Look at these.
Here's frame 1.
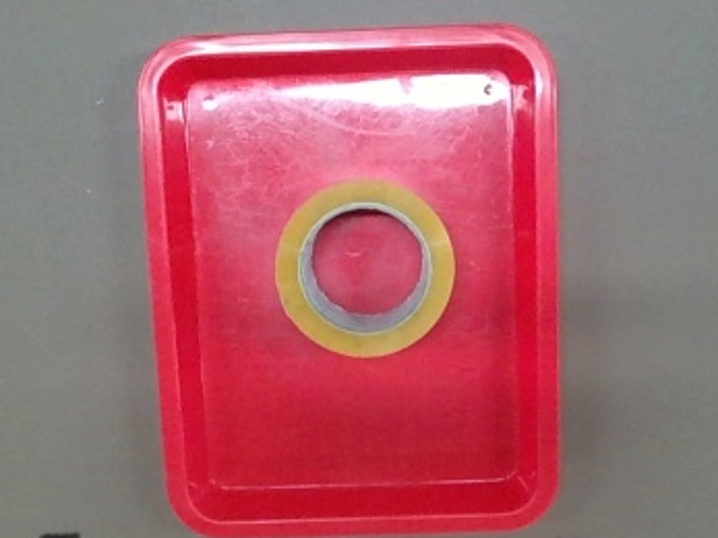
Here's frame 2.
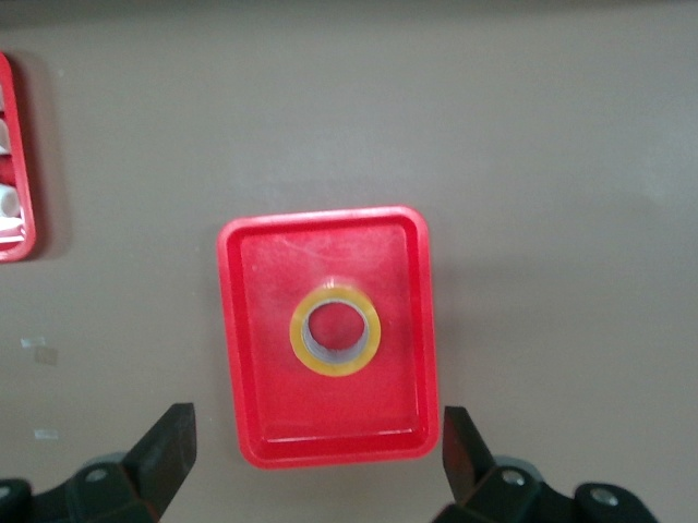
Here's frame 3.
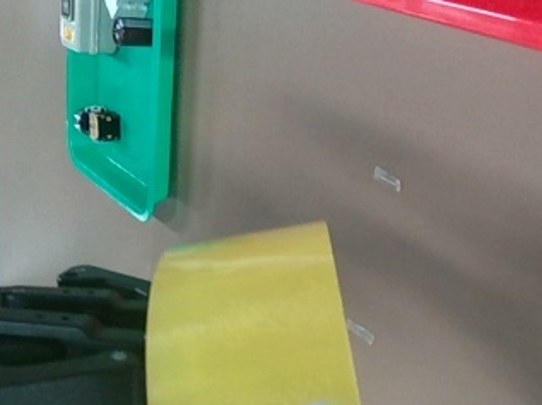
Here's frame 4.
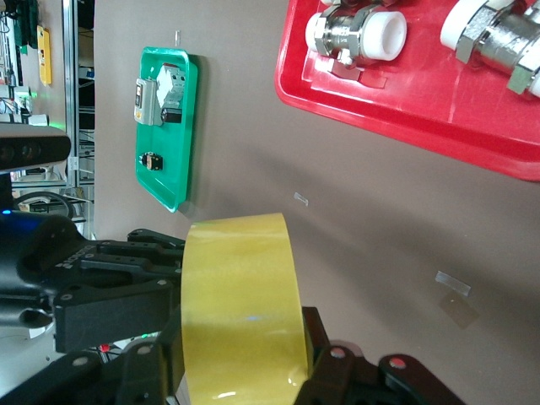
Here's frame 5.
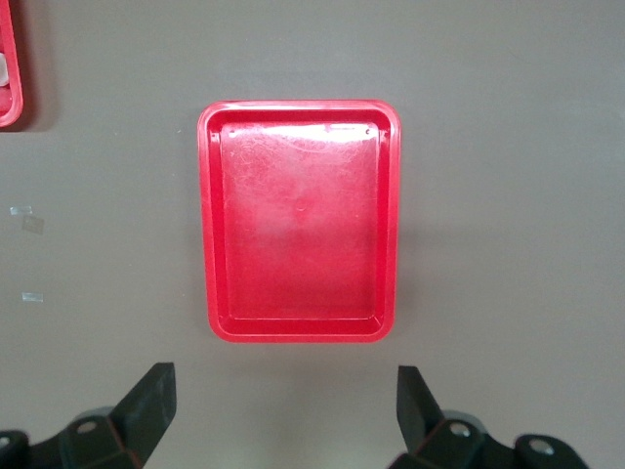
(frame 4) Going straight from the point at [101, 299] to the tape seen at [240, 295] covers 9.8 centimeters.
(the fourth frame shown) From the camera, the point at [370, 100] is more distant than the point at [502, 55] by 13.0 centimeters.
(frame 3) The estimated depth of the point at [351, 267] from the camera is 51.8 centimeters.
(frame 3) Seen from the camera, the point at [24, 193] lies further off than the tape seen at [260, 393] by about 108.1 centimeters.
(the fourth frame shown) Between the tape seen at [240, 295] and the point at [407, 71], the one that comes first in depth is the tape seen at [240, 295].
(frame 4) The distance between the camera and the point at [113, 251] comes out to 23.4 centimeters.
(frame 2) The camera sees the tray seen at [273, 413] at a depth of 57.9 centimeters.
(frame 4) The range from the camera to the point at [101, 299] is 18.4 centimeters.
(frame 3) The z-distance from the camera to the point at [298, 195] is 56.3 centimeters.
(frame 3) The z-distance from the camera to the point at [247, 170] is 62.7 centimeters.
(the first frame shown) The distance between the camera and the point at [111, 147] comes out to 54.5 centimeters.
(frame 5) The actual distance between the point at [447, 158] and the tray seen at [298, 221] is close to 22.5 centimeters.
